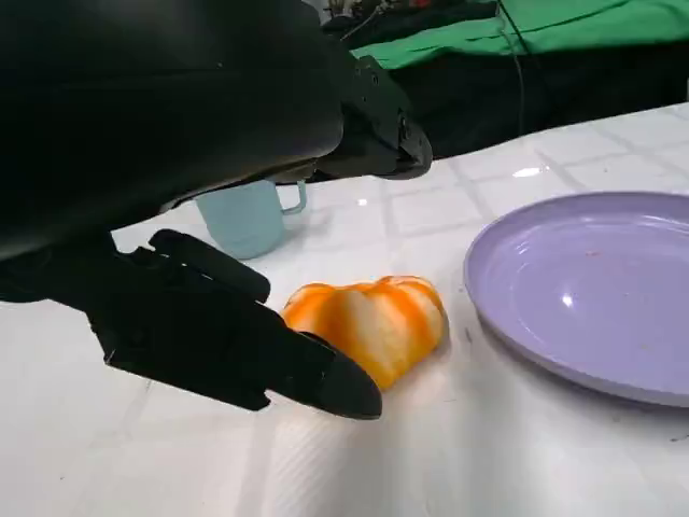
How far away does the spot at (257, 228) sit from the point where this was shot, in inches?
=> 15.5 inches.
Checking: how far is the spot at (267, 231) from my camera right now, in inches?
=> 15.7 inches.
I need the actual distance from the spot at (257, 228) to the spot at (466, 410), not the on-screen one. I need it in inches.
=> 9.9 inches.
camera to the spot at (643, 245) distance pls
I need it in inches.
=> 11.5 inches.
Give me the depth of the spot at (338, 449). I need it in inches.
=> 8.5 inches.
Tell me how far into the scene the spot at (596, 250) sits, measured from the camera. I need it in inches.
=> 11.7 inches.
